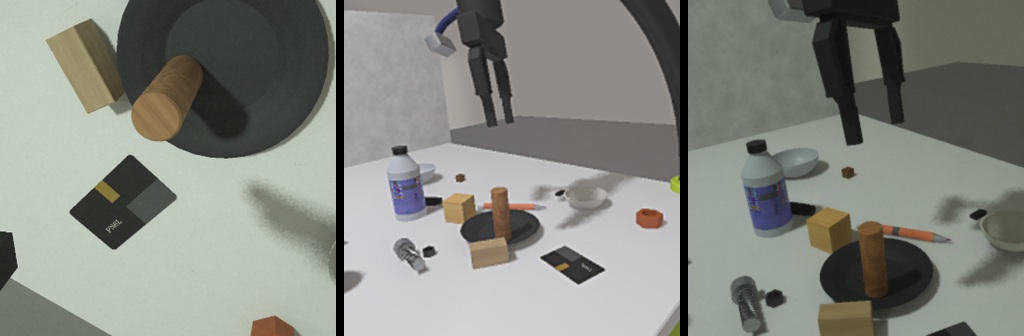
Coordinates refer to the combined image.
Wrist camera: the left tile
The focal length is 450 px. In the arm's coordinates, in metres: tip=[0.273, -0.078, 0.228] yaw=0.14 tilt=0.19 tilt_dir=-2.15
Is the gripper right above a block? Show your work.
Block: at (87, 65)
Where the gripper would land: (226, 85)
Error right in the image: about -0.090 m
Error up in the image: about 0.019 m
Image right, in the arm's axes = (cos(yaw), sin(yaw)) = (cos(0.14), sin(0.14)) = (0.990, 0.140)
Image up, in the arm's axes = (-sin(yaw), cos(yaw)) = (-0.140, 0.990)
Move = error right * image right + error up * image up = -0.090 * (0.990, 0.140) + 0.019 * (-0.140, 0.990) = (-0.092, 0.006) m
Goal = tip + move = (0.273, -0.078) + (-0.092, 0.006) = (0.181, -0.072) m
Length of the move = sqrt((-0.092)^2 + 0.006^2) = 0.092 m
Lined up (within 0.02 m)? 0.092 >= 0.02, so no
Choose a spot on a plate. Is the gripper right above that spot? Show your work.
Plate: at (237, 62)
Where the gripper would land: (226, 85)
Error right in the image: about 0.007 m
Error up in the image: about 0.017 m
Image right, in the arm's axes = (cos(yaw), sin(yaw)) = (cos(0.14), sin(0.14)) = (0.990, 0.140)
Image up, in the arm's axes = (-sin(yaw), cos(yaw)) = (-0.140, 0.990)
Move = error right * image right + error up * image up = 0.007 * (0.990, 0.140) + 0.017 * (-0.140, 0.990) = (0.005, 0.018) m
Goal = tip + move = (0.273, -0.078) + (0.005, 0.018) = (0.278, -0.060) m
Length of the move = sqrt(0.005^2 + 0.018^2) = 0.019 m
Lined up (within 0.02 m)? 0.019 < 0.02, so yes
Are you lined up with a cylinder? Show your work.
Cylinder: at (167, 99)
Where the gripper would land: (226, 85)
Error right in the image: about -0.024 m
Error up in the image: about 0.018 m, after correcting for the viewing angle (in raw pixels, the point is below the landing spot)
Image right, in the arm's axes = (cos(yaw), sin(yaw)) = (cos(0.14), sin(0.14)) = (0.990, 0.140)
Image up, in the arm's axes = (-sin(yaw), cos(yaw)) = (-0.140, 0.990)
Move = error right * image right + error up * image up = -0.024 * (0.990, 0.140) + 0.018 * (-0.140, 0.990) = (-0.026, 0.014) m
Goal = tip + move = (0.273, -0.078) + (-0.026, 0.014) = (0.247, -0.064) m
Length of the move = sqrt((-0.026)^2 + 0.014^2) = 0.030 m
Lined up (within 0.02 m)? 0.030 >= 0.02, so no
